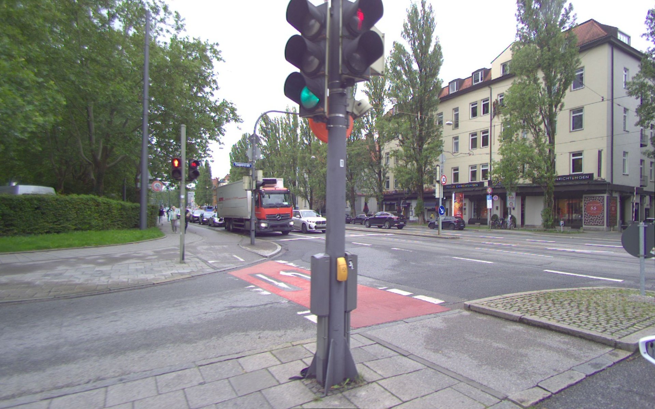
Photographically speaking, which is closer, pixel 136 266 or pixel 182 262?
pixel 136 266

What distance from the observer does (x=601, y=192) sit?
3276 cm

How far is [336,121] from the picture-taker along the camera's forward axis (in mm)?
2780

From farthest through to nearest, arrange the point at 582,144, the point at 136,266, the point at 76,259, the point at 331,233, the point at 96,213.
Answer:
the point at 582,144, the point at 96,213, the point at 76,259, the point at 136,266, the point at 331,233

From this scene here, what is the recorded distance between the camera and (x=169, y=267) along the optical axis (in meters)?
8.59

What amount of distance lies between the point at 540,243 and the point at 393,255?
8.69 metres

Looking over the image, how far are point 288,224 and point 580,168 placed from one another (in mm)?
31386

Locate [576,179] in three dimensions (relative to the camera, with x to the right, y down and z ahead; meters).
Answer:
(24.51, -2.65, 33.42)

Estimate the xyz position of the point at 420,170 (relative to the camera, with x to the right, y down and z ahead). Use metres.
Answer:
(12.34, -4.71, 45.85)

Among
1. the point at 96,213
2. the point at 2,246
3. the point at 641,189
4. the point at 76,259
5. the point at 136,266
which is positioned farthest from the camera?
the point at 641,189

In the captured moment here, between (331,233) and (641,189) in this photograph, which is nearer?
(331,233)

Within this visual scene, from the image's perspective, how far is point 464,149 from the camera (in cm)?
4673

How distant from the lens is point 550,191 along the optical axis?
3649 centimetres

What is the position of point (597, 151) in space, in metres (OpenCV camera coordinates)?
(26.25, -5.25, 32.96)

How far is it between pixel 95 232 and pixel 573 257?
18.4 m

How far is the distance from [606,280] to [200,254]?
10.7m

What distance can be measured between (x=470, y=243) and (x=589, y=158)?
27.9 meters

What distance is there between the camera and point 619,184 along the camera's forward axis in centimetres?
3376

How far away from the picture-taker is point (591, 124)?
33.5m

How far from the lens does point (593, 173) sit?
109ft

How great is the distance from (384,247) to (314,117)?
11316 mm

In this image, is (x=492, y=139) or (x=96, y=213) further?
(x=492, y=139)

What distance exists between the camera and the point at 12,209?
14.0 meters
